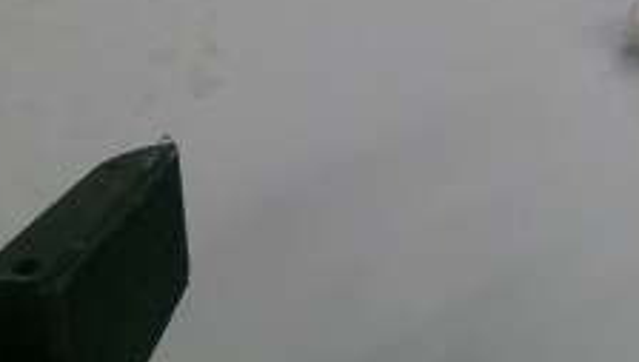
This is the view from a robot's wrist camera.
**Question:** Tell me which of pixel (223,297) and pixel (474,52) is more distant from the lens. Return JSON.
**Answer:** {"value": "pixel (474,52)"}

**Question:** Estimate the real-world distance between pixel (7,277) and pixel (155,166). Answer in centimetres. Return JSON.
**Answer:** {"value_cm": 3.0}

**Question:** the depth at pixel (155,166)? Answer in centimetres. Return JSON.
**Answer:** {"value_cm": 9.2}

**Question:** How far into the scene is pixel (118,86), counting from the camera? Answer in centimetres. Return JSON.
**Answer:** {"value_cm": 24.6}

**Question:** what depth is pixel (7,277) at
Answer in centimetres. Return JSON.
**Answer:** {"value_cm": 6.6}

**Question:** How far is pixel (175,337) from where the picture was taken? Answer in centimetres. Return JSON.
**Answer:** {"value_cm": 17.6}

